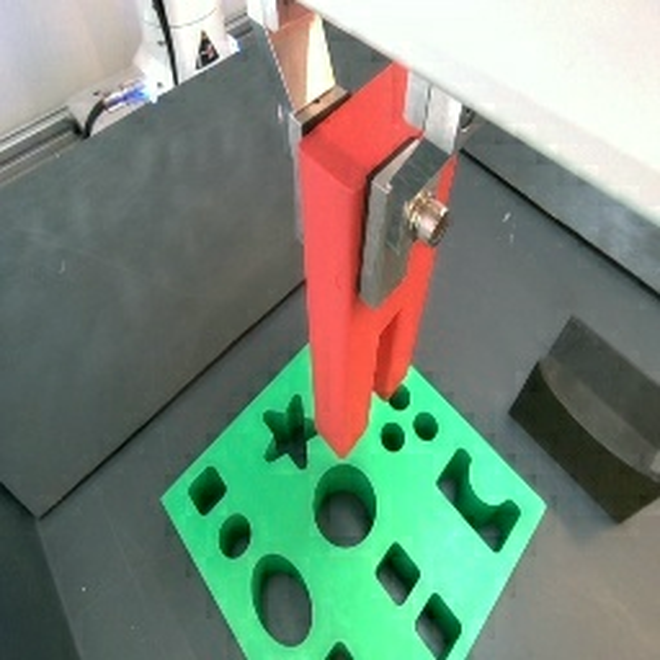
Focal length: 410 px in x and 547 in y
The red peg at <359, 246> vs the green board at <359, 506>: is the first one nearer the camera? Answer yes or no.
yes
I need to know which of the surface at <197, 137> and the surface at <488, 447> is farther from the camera.
surface at <197, 137>
Along the viewing direction, how far away is the surface at <302, 542>, in m? Number only.
0.325
